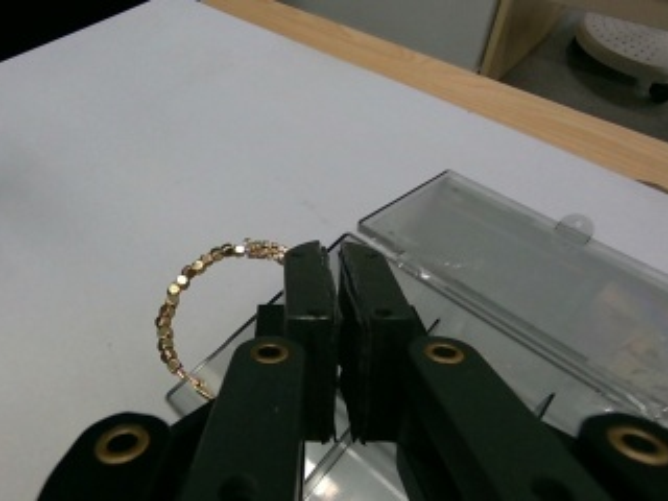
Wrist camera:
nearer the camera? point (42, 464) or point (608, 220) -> point (42, 464)
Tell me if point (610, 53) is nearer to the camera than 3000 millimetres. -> yes
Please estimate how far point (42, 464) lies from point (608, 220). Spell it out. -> three hundred sixty millimetres
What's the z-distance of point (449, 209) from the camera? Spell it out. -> three hundred thirteen millimetres
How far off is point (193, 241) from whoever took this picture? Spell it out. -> two hundred ninety millimetres
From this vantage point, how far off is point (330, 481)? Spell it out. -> two hundred two millimetres
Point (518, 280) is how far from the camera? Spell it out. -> two hundred seventy-seven millimetres
